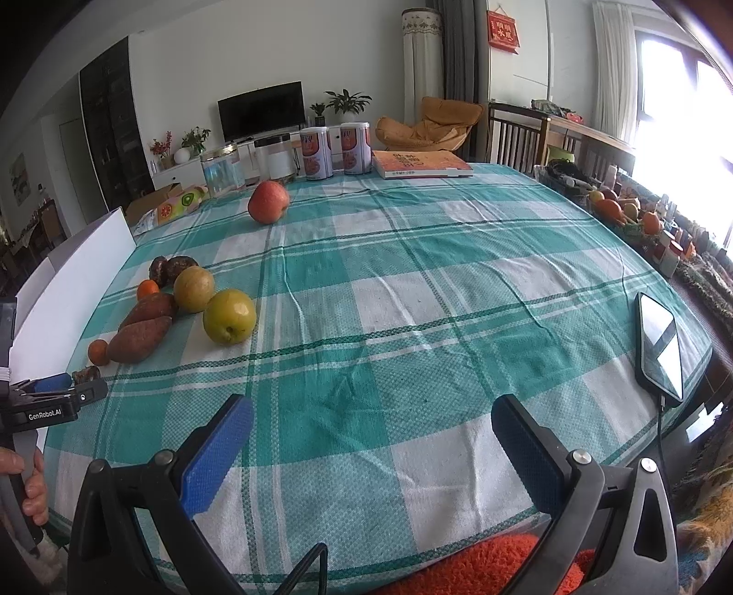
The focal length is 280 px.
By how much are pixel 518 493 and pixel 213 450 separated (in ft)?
0.550

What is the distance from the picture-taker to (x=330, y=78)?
204.4cm

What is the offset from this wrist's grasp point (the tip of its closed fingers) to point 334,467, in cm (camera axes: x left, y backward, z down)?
(2.4, -2.8, 5.9)

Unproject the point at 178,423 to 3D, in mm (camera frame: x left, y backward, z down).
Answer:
(153, -174, 86)

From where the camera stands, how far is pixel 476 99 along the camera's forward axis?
1.801 metres

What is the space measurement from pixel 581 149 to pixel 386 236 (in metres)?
3.260

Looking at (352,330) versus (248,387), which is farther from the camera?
(352,330)

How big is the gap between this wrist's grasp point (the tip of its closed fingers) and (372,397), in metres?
0.068

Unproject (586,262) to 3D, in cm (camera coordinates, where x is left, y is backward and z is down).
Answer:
(-30.5, -30.9, -7.5)

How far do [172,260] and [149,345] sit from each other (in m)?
0.144

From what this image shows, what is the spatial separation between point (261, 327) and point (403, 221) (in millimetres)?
248

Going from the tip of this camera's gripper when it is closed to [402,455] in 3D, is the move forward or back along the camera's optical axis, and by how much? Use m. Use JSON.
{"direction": "forward", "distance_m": 0.032}

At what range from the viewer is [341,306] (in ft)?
0.859

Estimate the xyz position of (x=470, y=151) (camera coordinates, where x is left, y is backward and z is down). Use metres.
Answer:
(-0.927, -2.182, -1.520)

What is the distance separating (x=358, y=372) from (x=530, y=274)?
23.1 centimetres

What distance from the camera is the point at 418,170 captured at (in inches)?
20.72

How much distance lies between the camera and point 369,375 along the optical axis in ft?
0.679

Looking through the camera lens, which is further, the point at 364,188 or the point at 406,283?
the point at 364,188

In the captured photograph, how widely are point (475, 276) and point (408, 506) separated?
23.7cm

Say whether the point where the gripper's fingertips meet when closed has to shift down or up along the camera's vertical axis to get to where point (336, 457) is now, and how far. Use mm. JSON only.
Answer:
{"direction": "down", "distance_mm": 54}

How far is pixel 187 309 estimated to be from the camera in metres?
0.251

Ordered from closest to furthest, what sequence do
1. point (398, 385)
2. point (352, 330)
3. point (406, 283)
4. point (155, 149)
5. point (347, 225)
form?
point (398, 385) < point (352, 330) < point (406, 283) < point (347, 225) < point (155, 149)

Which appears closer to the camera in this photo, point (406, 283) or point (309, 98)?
point (406, 283)

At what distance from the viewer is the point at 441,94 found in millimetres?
2042

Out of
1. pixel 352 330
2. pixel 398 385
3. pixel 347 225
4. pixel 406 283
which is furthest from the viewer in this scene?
pixel 347 225

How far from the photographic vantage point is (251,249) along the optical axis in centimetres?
35.8

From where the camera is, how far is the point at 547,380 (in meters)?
0.191
